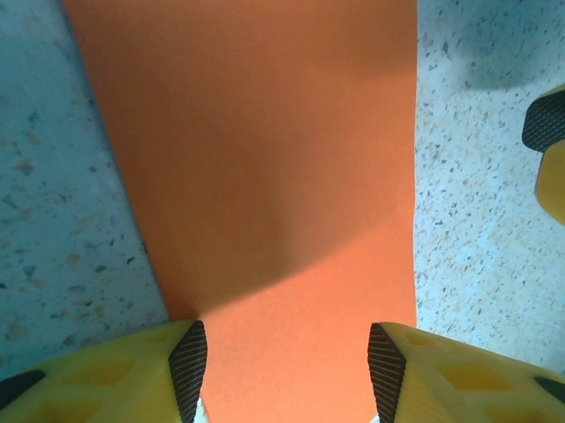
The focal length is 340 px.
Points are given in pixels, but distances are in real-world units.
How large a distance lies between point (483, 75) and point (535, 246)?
132 mm

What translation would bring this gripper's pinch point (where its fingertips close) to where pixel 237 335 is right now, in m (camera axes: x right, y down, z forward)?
(-0.015, 0.003, 0.009)

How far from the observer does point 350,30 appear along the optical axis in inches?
3.78

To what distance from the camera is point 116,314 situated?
81 mm

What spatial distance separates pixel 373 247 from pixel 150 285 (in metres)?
0.078

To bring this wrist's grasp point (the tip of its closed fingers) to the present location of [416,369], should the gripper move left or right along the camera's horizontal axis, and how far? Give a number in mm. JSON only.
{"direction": "right", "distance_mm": 23}

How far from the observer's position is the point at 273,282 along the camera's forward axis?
0.341 feet

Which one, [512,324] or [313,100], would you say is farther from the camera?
[512,324]

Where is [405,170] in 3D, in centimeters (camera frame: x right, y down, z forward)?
(4.5, -1.5, 12.5)

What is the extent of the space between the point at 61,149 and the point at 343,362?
11.9 centimetres

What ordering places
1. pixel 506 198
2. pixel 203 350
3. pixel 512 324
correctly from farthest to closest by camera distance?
pixel 512 324 > pixel 506 198 > pixel 203 350

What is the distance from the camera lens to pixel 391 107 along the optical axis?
0.113 meters

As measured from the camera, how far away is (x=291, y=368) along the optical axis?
11.9cm

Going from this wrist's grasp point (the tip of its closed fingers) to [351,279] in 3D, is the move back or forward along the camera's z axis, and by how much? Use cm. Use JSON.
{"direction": "forward", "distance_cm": 3.1}

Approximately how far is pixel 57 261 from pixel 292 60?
7.2cm

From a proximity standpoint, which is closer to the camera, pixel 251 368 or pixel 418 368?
pixel 418 368

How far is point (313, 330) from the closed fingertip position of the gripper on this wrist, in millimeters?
29

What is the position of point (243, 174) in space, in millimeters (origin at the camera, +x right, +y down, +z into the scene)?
(-10, -10, 89)

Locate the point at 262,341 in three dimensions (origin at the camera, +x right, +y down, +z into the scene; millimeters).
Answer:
(-6, 41, 108)

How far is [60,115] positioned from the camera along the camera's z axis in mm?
65

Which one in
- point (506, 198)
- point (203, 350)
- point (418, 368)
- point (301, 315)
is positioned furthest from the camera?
point (506, 198)

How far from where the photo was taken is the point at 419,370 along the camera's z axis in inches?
2.46

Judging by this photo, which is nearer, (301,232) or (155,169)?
(155,169)

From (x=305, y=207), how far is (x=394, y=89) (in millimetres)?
49

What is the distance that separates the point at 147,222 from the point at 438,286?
0.134m

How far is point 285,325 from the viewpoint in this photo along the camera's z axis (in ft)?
0.366

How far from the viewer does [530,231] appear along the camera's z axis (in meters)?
0.201
